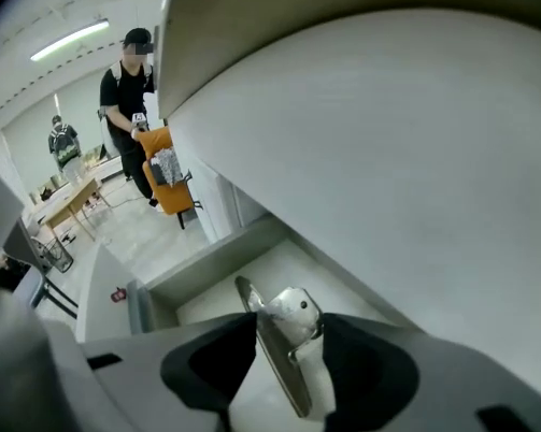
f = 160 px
<question>Any chair in view?</question>
<answer>Yes.</answer>
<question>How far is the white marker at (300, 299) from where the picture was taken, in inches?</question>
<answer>Not found.</answer>
